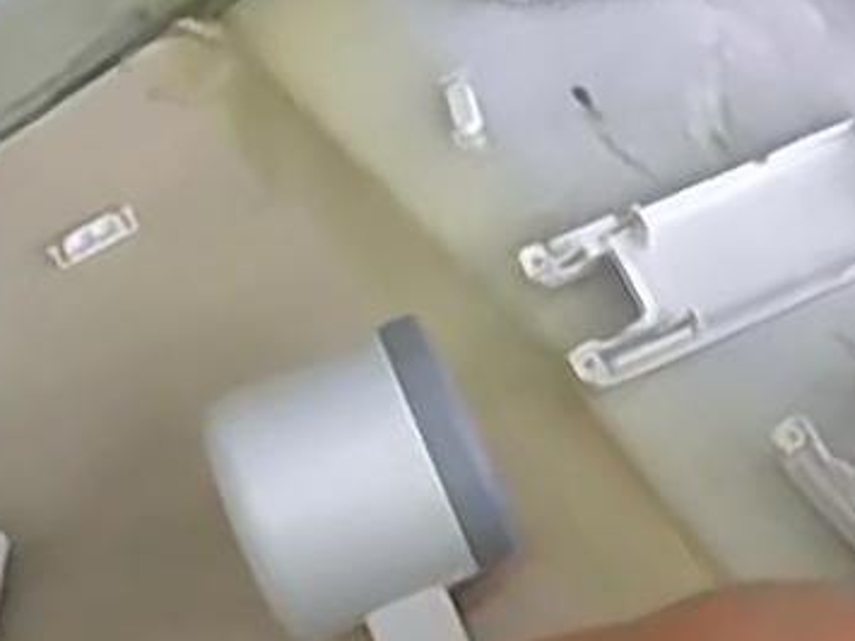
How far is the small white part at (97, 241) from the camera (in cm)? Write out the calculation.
Endpoints: (48, 259), (136, 215)
Actual size ~ 2.5 cm
Size in pixels = sqrt((136 - 48)**2 + (259 - 215)**2) = 98 px
Focal length ~ 1710 px
Depth = focal length * actual size / size in pixels = 1710 * 2.5 / 98 = 43.6 cm
